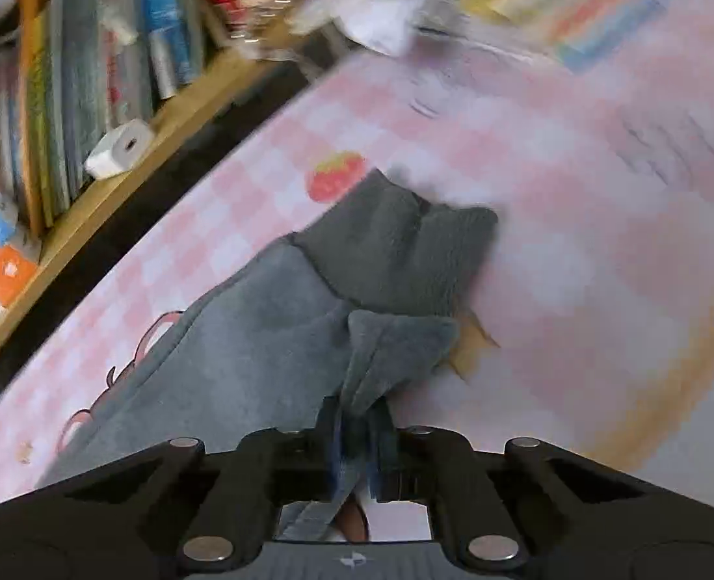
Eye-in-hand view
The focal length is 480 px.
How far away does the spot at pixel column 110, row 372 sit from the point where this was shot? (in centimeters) 28.3 cm
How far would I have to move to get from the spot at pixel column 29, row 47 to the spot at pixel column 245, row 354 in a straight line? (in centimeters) 35.2 cm
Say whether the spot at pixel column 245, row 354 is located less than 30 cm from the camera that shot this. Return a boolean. True
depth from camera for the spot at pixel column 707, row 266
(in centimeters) 13.7 cm
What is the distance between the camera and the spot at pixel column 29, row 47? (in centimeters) 30.3 cm
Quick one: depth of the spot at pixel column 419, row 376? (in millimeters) 162 mm
